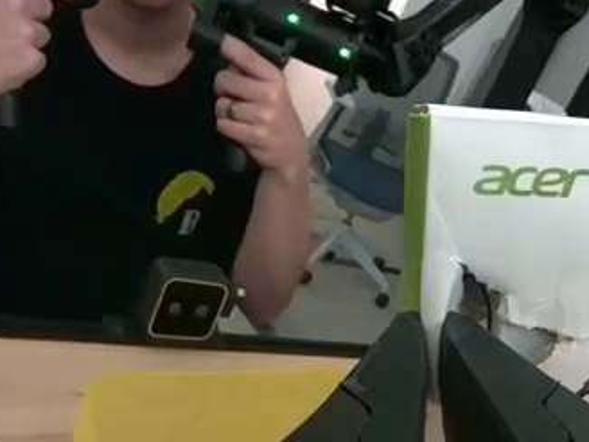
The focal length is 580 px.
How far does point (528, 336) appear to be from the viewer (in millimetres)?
110

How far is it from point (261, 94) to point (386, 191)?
2.178 meters

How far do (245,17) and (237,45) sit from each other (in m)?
0.021

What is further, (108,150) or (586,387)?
(108,150)

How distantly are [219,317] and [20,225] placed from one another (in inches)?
8.07

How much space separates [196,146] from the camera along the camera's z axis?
21.52 inches

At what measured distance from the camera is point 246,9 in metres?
0.433

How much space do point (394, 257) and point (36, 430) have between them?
284.3cm

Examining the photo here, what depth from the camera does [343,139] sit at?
9.168ft

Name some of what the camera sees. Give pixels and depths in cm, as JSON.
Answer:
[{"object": "person", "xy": [85, 123], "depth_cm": 50.8}]

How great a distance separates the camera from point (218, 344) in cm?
41.1

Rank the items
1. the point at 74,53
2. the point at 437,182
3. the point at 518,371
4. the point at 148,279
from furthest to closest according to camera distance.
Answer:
the point at 74,53
the point at 148,279
the point at 437,182
the point at 518,371

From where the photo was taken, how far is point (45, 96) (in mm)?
498

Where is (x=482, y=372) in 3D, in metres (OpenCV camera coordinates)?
(0.025, 0.021, 0.076)

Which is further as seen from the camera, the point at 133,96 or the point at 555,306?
the point at 133,96

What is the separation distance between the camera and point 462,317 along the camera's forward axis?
10.0 cm

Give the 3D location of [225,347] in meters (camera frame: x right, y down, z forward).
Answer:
(-0.046, 0.088, 0.416)

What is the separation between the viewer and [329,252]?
9.378 feet
